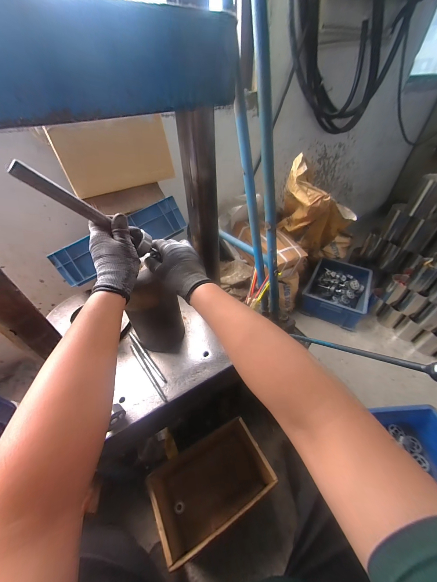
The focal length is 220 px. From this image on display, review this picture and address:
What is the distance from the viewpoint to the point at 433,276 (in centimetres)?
89.6

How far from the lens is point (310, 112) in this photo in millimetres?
1031

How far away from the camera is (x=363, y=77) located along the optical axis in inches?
41.32

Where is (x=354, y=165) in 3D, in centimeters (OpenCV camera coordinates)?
(91.7, -84.5, 145.9)

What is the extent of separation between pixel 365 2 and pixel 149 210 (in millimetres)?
1141

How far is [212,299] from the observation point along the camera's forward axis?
1.171 feet

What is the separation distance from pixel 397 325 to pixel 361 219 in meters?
1.321

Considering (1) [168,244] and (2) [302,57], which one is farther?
(2) [302,57]

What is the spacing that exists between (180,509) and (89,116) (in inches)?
36.68

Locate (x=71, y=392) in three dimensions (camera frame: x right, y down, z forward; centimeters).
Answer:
(-16.2, 11.3, 24.0)

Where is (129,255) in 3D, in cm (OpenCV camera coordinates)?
(-14.7, -5.8, 35.7)

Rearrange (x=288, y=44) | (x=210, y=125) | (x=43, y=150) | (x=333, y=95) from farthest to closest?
(x=333, y=95) > (x=288, y=44) > (x=43, y=150) > (x=210, y=125)

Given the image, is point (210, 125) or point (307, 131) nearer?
point (210, 125)

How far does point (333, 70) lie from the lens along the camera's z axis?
38.77 inches

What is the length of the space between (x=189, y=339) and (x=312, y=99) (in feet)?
3.988

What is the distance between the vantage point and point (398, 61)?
1.055 m

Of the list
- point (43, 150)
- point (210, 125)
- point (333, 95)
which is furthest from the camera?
point (333, 95)

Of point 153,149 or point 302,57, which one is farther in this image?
point 302,57

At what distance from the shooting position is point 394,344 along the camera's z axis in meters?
1.075

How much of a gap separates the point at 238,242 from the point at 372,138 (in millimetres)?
1287

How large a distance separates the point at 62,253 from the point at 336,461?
78.0 cm

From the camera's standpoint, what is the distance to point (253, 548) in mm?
629

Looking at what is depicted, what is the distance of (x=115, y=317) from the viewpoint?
0.325 m
